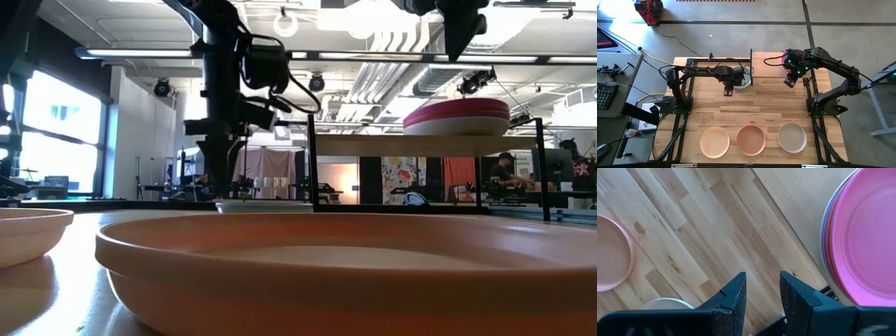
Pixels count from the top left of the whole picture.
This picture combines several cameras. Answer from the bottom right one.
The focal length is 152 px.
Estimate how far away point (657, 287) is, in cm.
38.5
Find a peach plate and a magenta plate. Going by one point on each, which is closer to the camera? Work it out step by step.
Peach plate: at (610, 254), depth ≈ 37.5 cm
Magenta plate: at (867, 238), depth ≈ 18.5 cm
Depths: 18.5 < 37.5
Closer: magenta plate
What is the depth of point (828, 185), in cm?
20.7
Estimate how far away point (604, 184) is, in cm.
35.8
